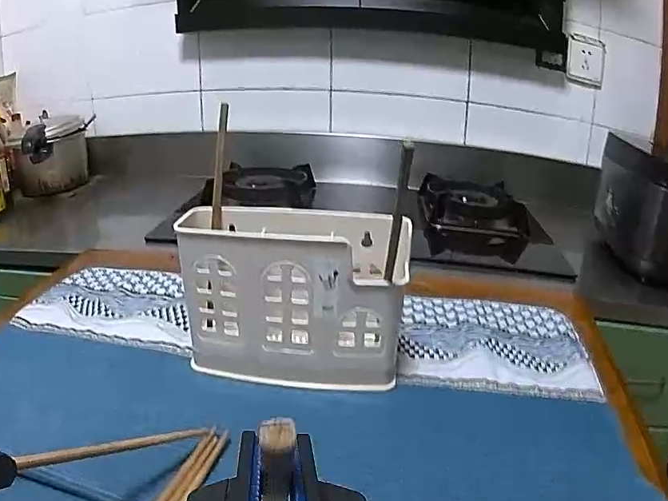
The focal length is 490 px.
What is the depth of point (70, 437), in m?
0.384
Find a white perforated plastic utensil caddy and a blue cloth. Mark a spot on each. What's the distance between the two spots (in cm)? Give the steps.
White perforated plastic utensil caddy: pixel (290, 302), depth ≈ 40.2 cm
Blue cloth: pixel (480, 475), depth ≈ 33.5 cm
Difference in the image plane ≈ 19.4 cm
Depth difference = 40.2 - 33.5 = 6.7 cm
Total distance = √(difference in the image plane² + depth difference²) = √(19.4² + 6.7²) = 20.5 cm
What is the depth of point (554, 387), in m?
0.417
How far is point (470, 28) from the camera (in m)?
0.862
